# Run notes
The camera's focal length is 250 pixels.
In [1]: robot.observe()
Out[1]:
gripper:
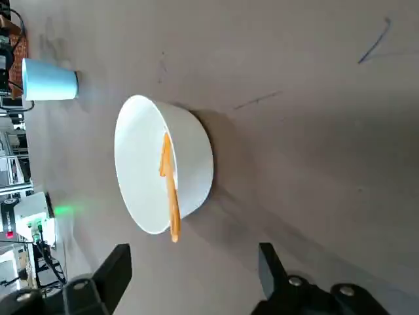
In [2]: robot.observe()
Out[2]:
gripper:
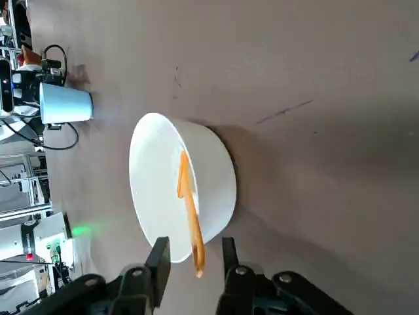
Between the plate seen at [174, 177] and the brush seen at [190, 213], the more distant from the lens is the plate.
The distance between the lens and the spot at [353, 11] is 12.1 cm.
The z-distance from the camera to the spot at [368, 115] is 12.1 cm.
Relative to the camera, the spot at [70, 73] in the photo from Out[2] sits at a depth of 64.7 cm.
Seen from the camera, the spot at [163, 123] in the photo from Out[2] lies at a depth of 21.0 cm.
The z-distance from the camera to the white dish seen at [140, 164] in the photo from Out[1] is 26.3 cm.
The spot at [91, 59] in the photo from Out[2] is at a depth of 48.4 cm.
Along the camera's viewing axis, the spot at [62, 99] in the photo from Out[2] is 46.2 cm out.
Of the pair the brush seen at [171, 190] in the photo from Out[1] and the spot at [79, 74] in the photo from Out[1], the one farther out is the spot at [79, 74] in the photo from Out[1].
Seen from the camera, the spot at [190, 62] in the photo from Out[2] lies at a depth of 23.0 cm.
